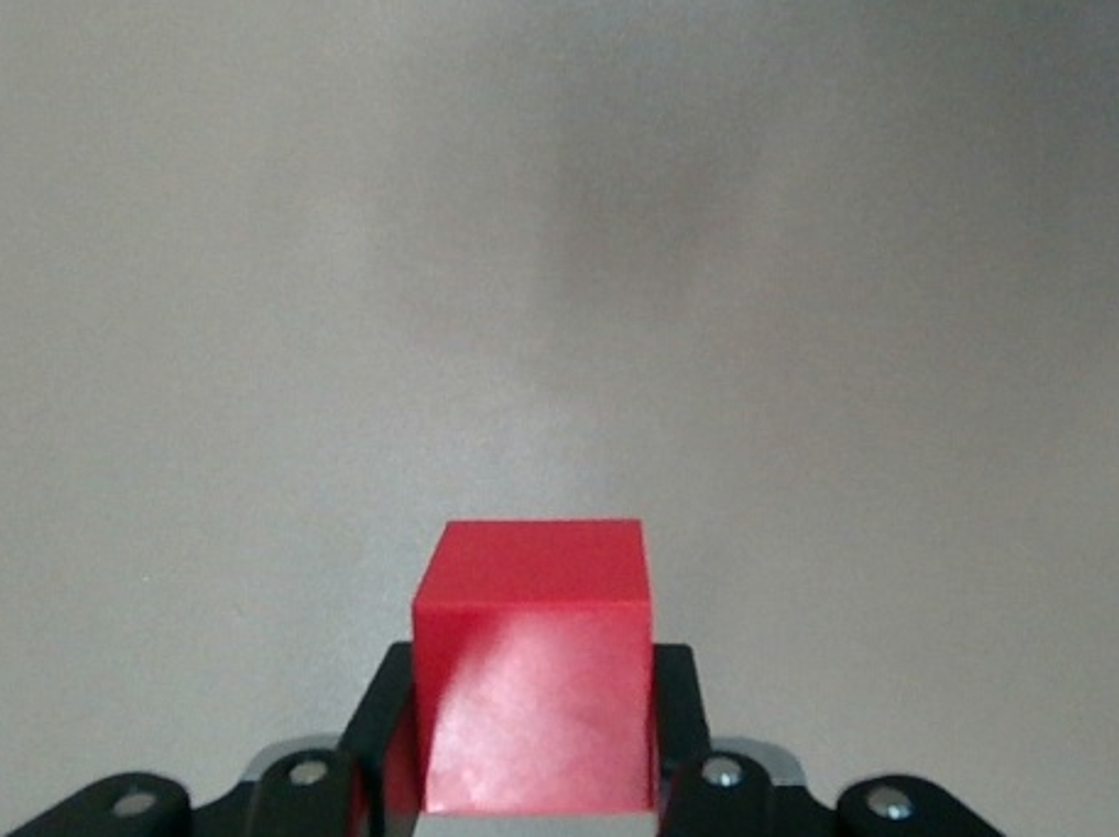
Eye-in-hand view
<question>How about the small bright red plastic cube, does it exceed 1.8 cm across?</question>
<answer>yes</answer>
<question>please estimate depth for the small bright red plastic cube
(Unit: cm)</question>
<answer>13.6</answer>
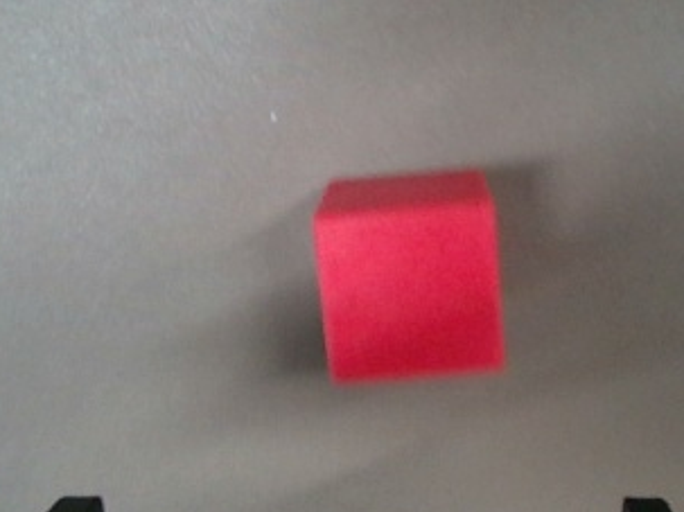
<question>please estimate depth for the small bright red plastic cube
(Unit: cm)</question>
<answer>16.6</answer>
